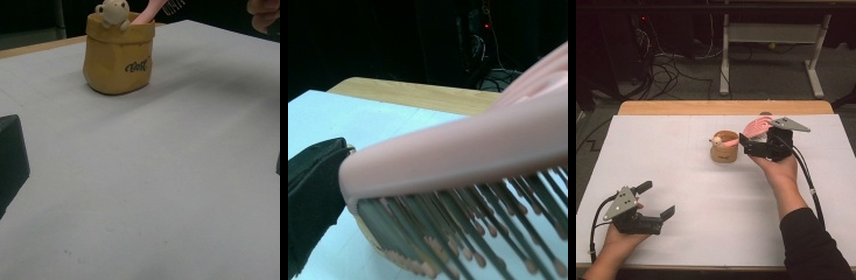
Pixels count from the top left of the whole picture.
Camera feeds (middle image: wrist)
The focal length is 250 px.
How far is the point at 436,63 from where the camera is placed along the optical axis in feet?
4.722

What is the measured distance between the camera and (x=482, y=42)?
1791 millimetres

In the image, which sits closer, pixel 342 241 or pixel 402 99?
pixel 342 241

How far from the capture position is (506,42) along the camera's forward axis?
1.687 meters

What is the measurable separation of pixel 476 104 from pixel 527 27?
1.308m

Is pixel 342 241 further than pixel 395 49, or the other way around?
pixel 395 49

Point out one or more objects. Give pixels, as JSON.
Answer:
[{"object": "pink brush", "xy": [533, 134]}]

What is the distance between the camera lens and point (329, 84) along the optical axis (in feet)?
4.074

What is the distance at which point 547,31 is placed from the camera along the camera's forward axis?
1362mm

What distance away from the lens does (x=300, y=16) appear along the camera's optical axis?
3.504ft

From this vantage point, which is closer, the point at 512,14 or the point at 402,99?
the point at 402,99

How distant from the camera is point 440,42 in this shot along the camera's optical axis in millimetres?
1395

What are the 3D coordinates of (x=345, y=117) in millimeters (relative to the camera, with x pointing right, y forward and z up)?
(-128, 415, 36)

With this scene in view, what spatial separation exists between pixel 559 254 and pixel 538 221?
31 millimetres

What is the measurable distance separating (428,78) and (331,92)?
0.980 m

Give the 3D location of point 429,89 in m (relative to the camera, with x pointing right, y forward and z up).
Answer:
(0.004, 0.462, 0.092)

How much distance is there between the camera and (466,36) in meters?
1.731

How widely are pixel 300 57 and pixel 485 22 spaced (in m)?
1.267
